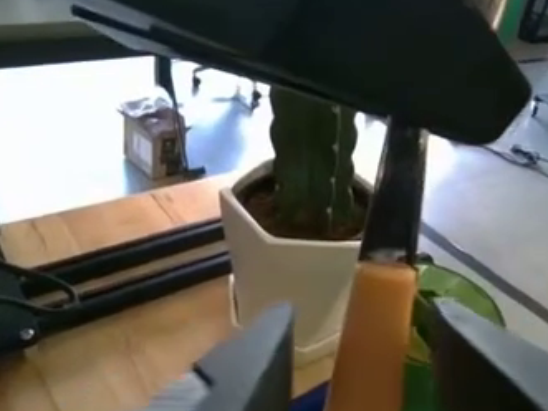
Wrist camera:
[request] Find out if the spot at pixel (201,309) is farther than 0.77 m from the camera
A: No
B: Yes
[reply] A
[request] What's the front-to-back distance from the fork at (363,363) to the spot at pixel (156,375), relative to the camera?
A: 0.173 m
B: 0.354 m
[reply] B
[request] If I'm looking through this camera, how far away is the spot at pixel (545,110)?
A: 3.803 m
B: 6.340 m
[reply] A
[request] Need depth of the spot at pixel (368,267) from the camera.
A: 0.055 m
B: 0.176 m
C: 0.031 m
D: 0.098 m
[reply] D
